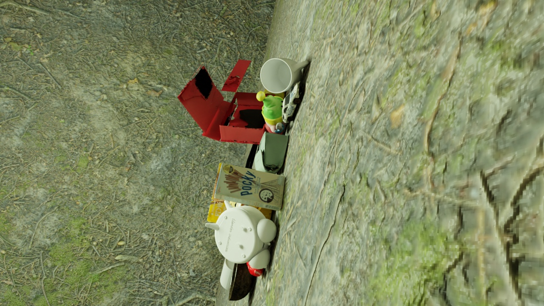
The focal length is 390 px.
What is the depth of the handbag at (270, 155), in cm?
101.0
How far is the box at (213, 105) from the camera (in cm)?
115.8
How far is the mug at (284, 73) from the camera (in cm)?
93.5
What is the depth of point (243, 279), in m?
1.03
